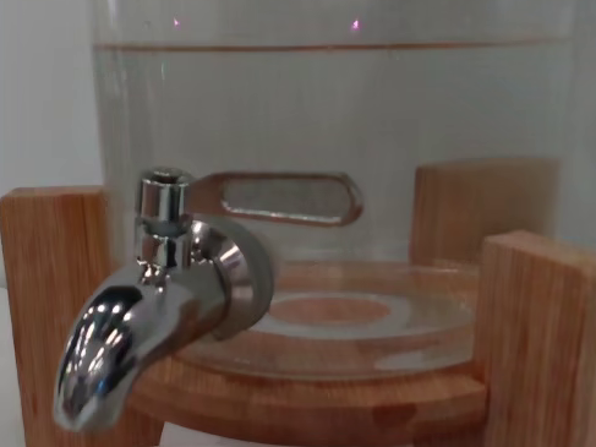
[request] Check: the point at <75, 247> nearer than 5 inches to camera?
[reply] No
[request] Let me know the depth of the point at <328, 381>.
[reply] 19.9 centimetres
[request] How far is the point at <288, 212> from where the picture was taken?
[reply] 15.3 centimetres
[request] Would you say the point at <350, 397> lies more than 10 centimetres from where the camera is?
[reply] Yes
